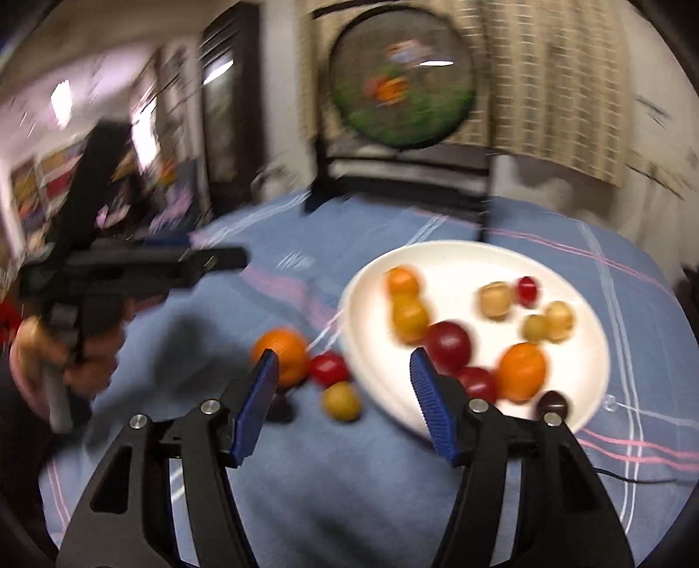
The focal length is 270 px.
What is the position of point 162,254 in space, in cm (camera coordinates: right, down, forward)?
(-9.5, -1.6, 11.4)

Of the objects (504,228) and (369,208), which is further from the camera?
(369,208)

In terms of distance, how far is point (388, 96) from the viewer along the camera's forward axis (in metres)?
0.39

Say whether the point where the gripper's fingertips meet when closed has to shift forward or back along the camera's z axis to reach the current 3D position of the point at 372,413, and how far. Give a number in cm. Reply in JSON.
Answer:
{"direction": "forward", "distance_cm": 4.9}

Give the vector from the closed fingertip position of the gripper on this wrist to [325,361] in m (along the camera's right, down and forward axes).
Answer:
(-0.017, 0.020, 0.065)

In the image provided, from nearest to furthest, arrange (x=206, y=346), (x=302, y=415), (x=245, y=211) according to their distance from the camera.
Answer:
1. (x=302, y=415)
2. (x=206, y=346)
3. (x=245, y=211)

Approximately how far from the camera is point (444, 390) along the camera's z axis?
0.09m

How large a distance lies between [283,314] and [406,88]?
16.37 inches

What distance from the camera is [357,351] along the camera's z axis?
0.19 metres

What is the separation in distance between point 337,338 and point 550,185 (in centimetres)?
104.4

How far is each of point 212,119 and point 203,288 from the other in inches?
65.18

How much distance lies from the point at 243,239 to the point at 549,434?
1.487 feet

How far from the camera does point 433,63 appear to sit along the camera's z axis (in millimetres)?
313

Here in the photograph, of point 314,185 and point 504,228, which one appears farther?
point 314,185

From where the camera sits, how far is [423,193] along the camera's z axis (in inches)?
18.00

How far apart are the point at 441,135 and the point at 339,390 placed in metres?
0.42

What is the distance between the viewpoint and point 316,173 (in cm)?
52.8

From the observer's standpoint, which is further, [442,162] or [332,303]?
[442,162]

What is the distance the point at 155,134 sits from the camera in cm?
193.4

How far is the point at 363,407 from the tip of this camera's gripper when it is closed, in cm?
7.6

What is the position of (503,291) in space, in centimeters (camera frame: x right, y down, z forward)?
(14.6, 0.5, 21.9)

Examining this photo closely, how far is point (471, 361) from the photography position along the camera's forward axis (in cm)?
17.1

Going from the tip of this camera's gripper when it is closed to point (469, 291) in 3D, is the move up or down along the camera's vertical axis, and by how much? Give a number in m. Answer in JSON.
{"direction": "up", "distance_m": 0.030}

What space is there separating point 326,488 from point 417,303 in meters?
0.15

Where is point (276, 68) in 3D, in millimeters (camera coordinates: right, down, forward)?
(-406, -1258, 1142)

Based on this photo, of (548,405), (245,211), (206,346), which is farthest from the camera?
(245,211)

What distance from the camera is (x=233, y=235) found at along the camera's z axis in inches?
17.10
